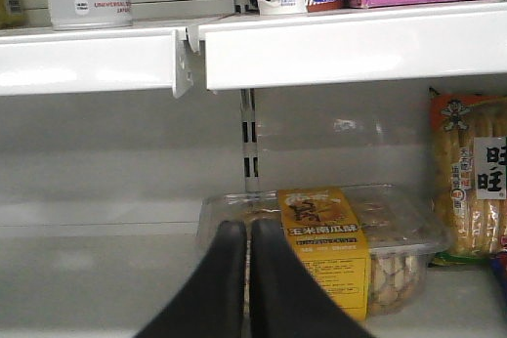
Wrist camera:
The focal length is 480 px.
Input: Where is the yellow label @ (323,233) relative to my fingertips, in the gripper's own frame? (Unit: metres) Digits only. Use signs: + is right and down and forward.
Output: 0.074, 0.179, 0.287
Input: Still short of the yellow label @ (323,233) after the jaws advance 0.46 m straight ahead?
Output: no
